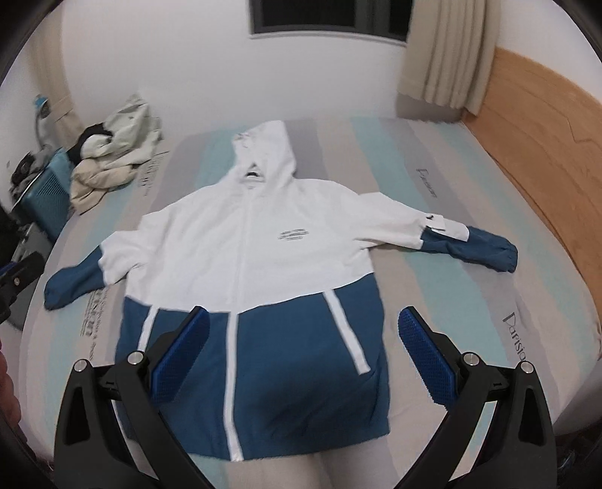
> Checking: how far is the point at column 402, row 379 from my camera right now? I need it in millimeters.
316mm
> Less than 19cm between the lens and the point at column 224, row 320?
no
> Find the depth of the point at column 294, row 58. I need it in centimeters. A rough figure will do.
70cm
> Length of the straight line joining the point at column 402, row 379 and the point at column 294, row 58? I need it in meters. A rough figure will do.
1.06m
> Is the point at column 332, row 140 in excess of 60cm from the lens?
yes
